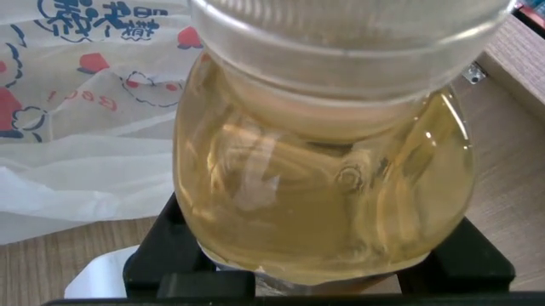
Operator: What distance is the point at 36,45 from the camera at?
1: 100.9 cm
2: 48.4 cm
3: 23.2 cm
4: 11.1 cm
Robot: 3
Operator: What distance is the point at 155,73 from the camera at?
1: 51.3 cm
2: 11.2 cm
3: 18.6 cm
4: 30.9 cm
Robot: 4
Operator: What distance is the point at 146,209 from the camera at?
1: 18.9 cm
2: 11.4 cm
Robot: 1
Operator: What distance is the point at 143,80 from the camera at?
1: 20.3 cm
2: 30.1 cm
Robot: 2
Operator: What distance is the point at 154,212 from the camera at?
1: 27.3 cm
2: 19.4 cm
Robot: 2
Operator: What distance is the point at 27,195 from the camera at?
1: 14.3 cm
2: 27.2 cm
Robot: 1
